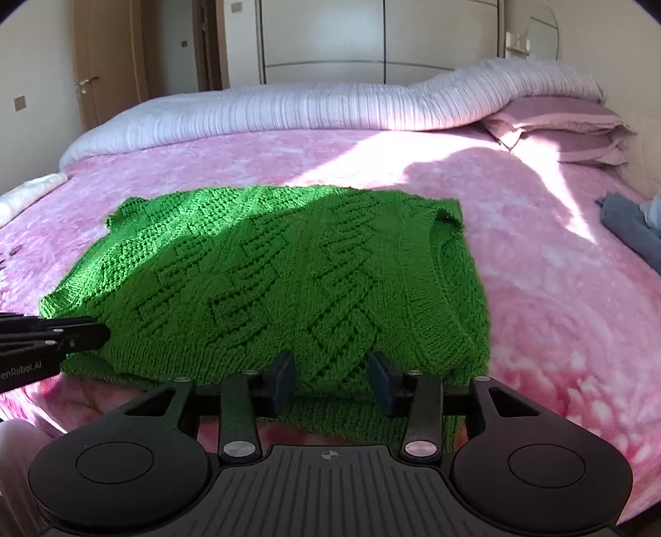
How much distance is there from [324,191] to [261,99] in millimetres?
604

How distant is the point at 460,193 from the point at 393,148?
239 millimetres

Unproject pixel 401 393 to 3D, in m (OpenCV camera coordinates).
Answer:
(0.022, 0.033, 0.091)

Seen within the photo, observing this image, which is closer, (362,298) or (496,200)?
(362,298)

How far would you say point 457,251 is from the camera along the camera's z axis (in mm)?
246

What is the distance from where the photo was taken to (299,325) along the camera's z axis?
6.83 inches

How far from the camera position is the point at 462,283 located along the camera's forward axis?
0.702 ft

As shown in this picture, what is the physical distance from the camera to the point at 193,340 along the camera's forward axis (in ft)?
0.544

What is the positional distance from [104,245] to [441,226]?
1.131 feet

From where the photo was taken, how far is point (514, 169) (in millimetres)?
504

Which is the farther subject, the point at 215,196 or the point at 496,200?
the point at 496,200

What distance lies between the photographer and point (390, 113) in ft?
2.192

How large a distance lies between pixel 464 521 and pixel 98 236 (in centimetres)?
47.2

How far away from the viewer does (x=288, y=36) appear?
56.28 inches

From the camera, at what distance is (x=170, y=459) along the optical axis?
4.9cm

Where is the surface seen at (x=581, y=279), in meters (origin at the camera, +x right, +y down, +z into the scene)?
(0.254, -0.008, 0.235)

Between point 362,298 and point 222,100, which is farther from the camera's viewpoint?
point 222,100

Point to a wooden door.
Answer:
(95,83)
